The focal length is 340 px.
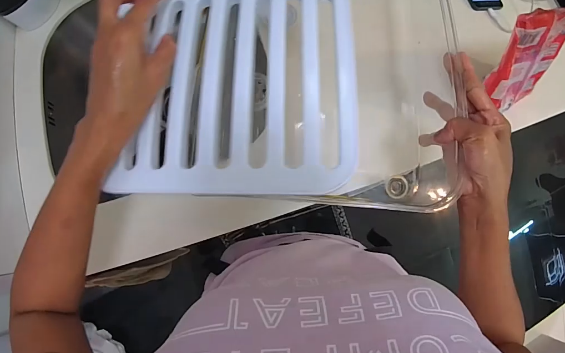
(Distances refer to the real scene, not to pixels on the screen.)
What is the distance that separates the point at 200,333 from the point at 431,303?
6.33 inches

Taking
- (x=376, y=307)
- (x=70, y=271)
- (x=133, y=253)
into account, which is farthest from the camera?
(x=133, y=253)

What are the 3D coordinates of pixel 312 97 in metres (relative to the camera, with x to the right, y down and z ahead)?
(0.024, -0.062, 0.264)

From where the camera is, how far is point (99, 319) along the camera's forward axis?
1.224m

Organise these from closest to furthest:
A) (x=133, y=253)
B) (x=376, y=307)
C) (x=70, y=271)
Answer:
(x=376, y=307)
(x=70, y=271)
(x=133, y=253)

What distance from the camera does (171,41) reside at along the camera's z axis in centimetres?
27.7

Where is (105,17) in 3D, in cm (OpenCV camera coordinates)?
(-13.8, -12.3, 21.9)

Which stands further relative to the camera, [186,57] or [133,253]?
[133,253]

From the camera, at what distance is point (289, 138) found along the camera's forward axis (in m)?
0.259

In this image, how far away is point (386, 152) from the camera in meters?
0.460

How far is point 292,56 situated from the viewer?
0.879ft

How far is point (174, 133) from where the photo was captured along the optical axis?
0.888ft

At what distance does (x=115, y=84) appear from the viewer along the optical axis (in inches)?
8.78

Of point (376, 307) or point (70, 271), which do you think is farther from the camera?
point (70, 271)

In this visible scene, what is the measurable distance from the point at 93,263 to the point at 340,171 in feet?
1.304

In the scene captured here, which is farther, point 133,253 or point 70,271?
point 133,253

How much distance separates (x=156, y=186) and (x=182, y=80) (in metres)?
0.092

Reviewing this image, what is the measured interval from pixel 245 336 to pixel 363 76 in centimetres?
38.9

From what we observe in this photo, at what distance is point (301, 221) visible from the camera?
128.6 cm

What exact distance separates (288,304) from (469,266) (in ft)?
0.624

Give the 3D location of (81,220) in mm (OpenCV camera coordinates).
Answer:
(-169, 36, 249)

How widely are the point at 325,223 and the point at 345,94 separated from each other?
1.070 metres

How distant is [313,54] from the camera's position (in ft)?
0.879
